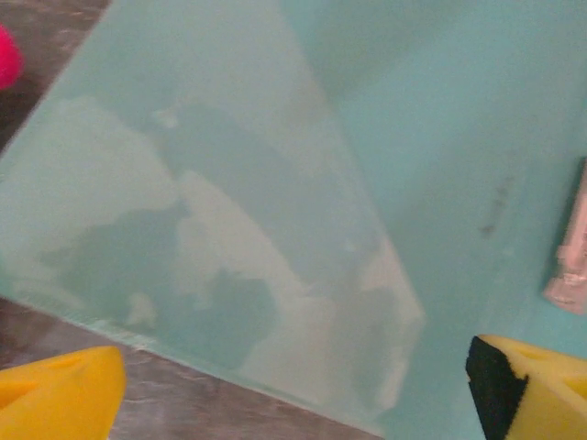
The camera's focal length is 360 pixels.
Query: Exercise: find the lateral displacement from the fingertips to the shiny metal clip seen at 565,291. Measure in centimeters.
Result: right by 16.3
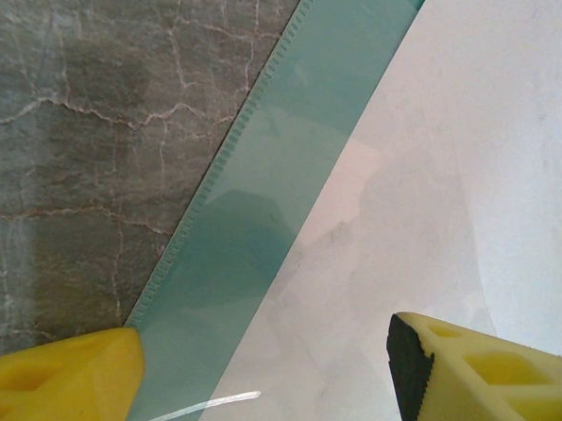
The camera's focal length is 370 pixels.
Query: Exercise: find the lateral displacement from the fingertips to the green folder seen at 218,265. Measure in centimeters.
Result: left by 1.1
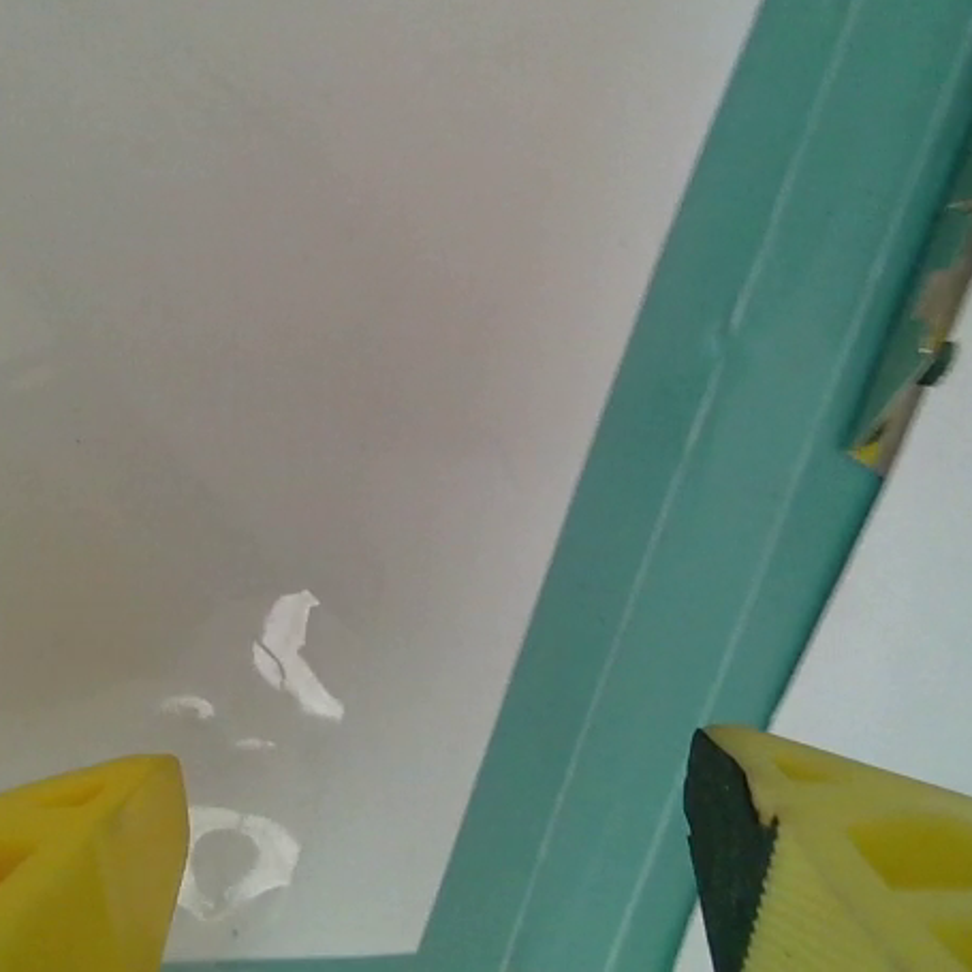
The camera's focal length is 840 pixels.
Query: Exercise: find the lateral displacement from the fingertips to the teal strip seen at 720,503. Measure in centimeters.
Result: right by 4.6
